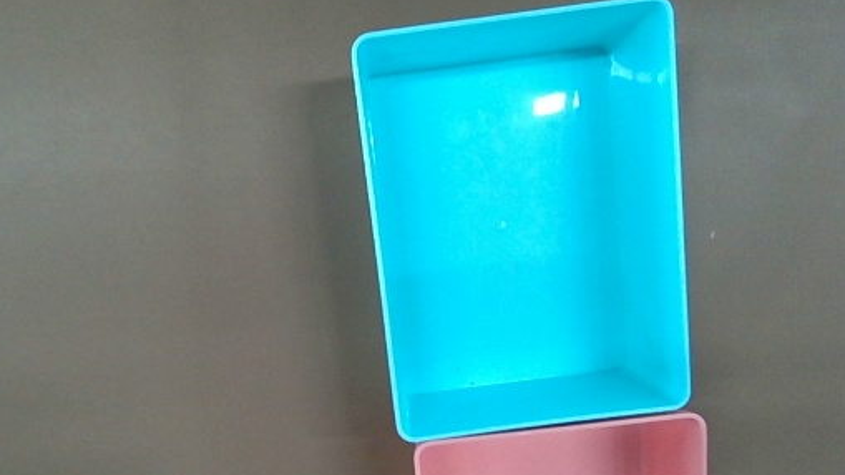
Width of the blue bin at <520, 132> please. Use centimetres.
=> Close to 25.4 centimetres.
